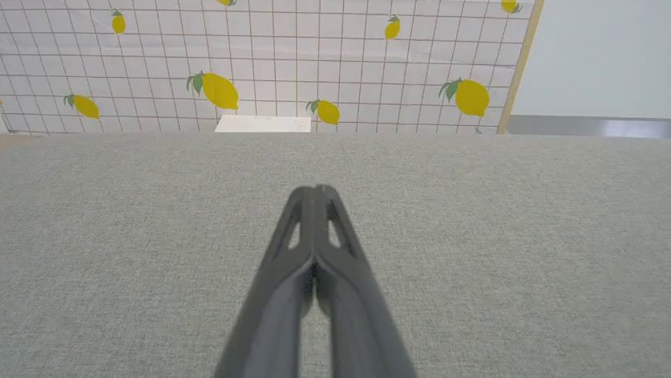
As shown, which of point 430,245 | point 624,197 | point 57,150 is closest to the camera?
point 430,245

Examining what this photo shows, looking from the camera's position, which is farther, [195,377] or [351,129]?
[351,129]

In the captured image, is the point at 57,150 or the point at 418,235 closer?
the point at 418,235

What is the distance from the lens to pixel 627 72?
3.580ft

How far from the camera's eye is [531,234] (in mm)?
295

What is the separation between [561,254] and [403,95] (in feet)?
2.253

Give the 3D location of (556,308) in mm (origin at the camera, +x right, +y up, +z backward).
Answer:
(129, -70, -244)

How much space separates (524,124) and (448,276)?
3.382 feet

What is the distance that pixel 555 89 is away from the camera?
1113mm

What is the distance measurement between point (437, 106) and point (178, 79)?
1.987 feet

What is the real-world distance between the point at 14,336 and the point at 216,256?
4.82 inches

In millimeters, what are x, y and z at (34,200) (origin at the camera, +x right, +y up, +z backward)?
(-256, -10, -309)

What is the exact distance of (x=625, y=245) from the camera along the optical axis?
293 millimetres

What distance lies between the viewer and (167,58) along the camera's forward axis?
83.5cm

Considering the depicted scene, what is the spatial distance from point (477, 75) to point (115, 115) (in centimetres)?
86.0

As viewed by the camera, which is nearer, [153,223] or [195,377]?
[195,377]

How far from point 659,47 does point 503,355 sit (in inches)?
47.89

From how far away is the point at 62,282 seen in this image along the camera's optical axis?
23.8cm

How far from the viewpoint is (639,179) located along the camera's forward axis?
1.224 ft

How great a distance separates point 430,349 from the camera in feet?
0.712

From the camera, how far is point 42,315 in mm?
219

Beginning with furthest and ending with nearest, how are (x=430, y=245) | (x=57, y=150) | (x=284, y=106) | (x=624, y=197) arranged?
(x=284, y=106), (x=57, y=150), (x=624, y=197), (x=430, y=245)

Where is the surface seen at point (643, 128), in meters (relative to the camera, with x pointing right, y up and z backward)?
(0.899, 0.180, -1.200)
